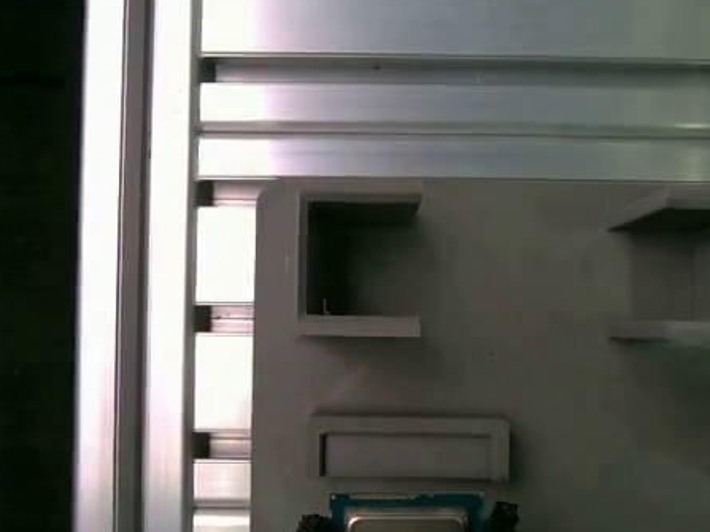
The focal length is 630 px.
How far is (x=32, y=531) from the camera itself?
1036 mm

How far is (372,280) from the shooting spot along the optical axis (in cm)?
19.6

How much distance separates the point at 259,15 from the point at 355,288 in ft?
0.31

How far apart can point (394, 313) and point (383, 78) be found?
78 mm

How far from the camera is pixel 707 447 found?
0.619ft

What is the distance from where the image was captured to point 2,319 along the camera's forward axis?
1064 mm

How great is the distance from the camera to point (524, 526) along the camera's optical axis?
188mm

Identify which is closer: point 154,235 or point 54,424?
point 154,235

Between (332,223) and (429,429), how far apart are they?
0.07m

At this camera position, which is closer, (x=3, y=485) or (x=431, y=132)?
(x=431, y=132)

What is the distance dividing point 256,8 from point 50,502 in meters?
1.07

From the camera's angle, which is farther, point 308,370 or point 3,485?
point 3,485

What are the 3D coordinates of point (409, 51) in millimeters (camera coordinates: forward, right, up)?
(207, 18, 70)

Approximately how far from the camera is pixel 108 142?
20.5 cm

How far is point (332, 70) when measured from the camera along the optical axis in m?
0.21

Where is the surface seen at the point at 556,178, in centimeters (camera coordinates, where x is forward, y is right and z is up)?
(20.2, 6.5, 2.8)

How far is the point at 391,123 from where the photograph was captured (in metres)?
0.21
